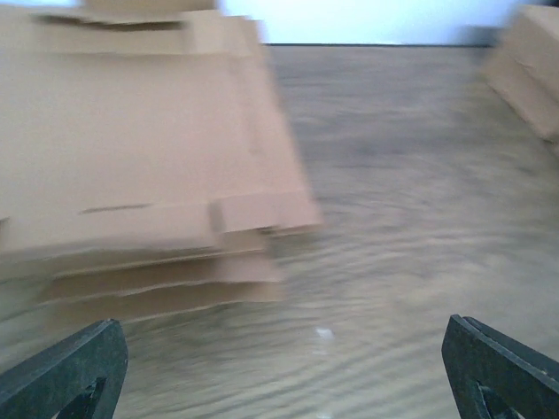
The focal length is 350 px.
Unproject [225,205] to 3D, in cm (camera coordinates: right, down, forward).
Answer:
(-5.3, -0.3, 34.5)

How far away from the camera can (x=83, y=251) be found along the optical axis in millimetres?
296

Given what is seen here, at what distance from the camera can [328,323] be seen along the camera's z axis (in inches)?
11.99

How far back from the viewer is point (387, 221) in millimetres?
381

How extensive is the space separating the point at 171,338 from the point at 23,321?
0.371 feet

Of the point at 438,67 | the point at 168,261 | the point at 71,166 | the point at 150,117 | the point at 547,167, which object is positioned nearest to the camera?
the point at 168,261

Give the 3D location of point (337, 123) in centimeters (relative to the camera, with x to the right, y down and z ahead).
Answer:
(7.8, -11.5, 46.6)

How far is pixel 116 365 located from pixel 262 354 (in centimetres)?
20.7

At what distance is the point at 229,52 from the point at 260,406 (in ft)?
1.471

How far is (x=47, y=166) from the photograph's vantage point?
34.4 centimetres

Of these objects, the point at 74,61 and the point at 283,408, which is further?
the point at 74,61

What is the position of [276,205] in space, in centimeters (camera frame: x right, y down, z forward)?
(-0.3, -0.3, 35.1)

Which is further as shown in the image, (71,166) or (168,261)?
(71,166)

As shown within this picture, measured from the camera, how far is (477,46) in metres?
0.675

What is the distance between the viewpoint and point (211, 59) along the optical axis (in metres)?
0.486

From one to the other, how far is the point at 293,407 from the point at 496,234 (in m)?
0.302

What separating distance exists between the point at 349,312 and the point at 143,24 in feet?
1.516

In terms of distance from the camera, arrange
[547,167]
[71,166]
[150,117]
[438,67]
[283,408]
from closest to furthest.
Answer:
1. [283,408]
2. [71,166]
3. [150,117]
4. [547,167]
5. [438,67]

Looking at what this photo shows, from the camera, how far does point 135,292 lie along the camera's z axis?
24.2cm

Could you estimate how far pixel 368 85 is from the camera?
530 mm

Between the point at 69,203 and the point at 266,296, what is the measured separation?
206mm

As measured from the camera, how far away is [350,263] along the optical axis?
34.3 cm

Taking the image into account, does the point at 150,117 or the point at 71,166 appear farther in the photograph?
the point at 150,117
